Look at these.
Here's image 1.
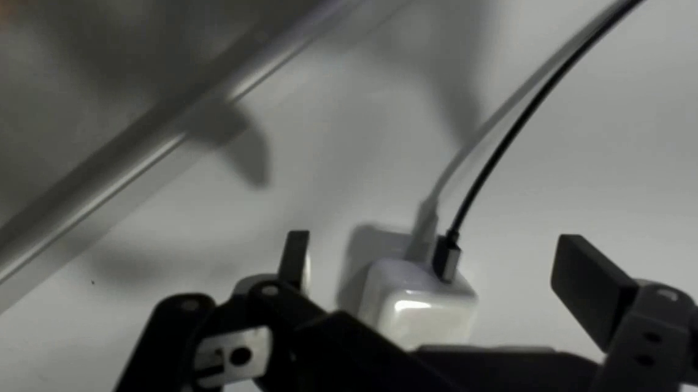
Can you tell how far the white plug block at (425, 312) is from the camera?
7.5in
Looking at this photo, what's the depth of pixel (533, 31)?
7.3in
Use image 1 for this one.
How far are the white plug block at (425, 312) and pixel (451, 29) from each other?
4.6in
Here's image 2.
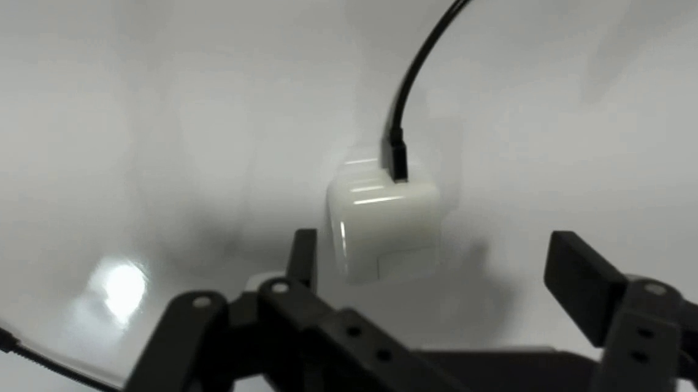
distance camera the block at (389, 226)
7.2in
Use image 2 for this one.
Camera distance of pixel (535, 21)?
7.2in
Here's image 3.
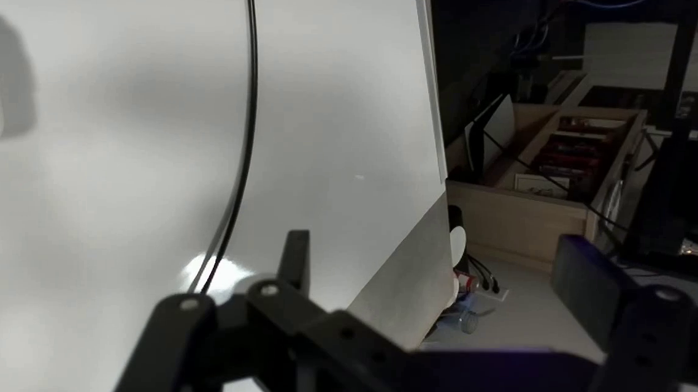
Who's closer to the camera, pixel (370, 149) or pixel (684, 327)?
Pixel (684, 327)
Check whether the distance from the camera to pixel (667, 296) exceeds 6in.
No
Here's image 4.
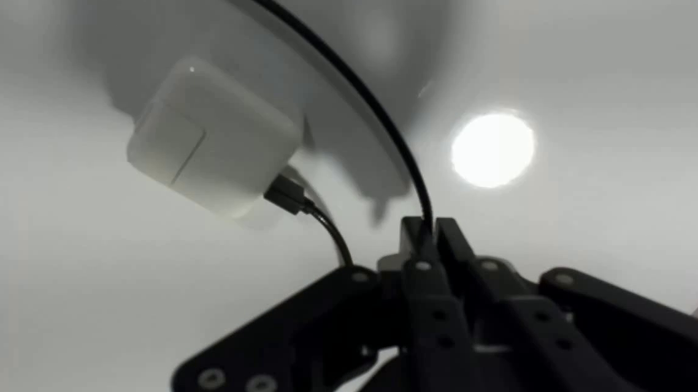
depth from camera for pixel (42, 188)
7.2in
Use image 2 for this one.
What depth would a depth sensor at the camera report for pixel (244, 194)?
8.0in
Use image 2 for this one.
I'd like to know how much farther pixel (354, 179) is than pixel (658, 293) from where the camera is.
3.0in
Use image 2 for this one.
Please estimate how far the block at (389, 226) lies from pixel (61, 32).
5.6in
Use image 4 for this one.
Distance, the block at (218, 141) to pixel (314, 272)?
3.7in
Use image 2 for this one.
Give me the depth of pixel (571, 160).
8.4in
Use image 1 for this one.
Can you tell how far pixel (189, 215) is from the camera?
7.5in
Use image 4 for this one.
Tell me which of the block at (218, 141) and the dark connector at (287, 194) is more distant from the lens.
The dark connector
